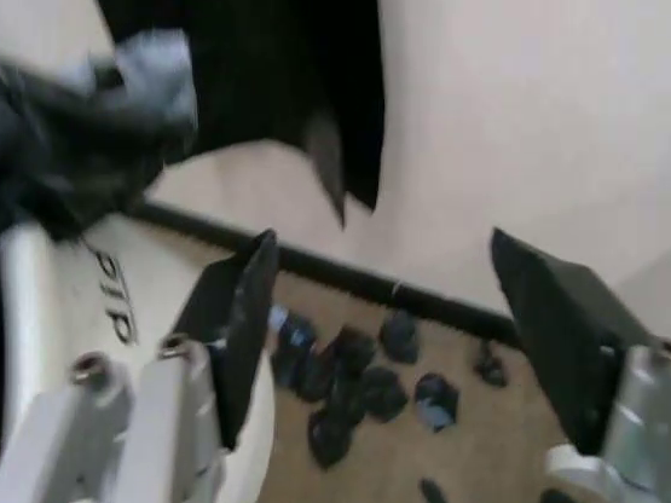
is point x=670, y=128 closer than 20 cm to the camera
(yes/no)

No.

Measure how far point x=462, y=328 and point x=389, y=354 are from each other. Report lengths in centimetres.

About 11.8 cm, straight-line.

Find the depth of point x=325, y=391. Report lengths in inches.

The depth is 23.5 in.

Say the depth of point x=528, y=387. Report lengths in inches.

It's about 22.7 in away.

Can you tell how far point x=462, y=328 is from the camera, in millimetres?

Close to 614 mm.

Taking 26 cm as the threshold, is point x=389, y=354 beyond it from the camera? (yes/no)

Yes.

